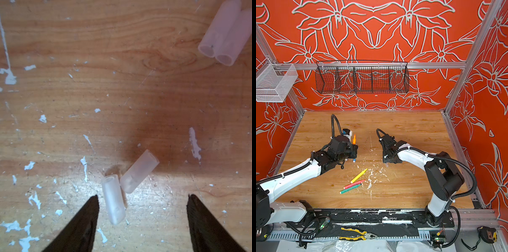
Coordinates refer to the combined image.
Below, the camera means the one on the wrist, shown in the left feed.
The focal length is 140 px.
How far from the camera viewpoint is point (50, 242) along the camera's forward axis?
6.07 inches

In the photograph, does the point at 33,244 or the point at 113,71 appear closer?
the point at 113,71

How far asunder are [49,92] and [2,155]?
74mm

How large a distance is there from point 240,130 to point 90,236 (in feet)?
0.44

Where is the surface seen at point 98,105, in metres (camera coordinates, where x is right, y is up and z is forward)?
(-0.024, 0.017, 0.130)

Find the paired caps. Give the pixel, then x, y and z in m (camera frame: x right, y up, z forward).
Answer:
(229, 32), at (0.081, 0.068, 0.099)

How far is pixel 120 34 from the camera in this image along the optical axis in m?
0.12

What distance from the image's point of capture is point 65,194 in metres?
0.14

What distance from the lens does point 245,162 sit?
0.12 meters

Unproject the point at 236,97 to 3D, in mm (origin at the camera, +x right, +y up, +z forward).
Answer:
(95, 23, 110)

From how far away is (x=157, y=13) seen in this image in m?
0.11

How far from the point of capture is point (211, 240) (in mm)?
61

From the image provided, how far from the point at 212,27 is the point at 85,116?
0.13 m

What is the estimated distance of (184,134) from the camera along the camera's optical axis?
12.1cm

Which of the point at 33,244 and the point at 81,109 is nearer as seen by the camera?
the point at 81,109

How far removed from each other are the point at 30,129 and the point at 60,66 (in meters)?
0.06

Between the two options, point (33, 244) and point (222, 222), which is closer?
point (222, 222)

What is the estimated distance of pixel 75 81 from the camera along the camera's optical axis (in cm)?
13.1
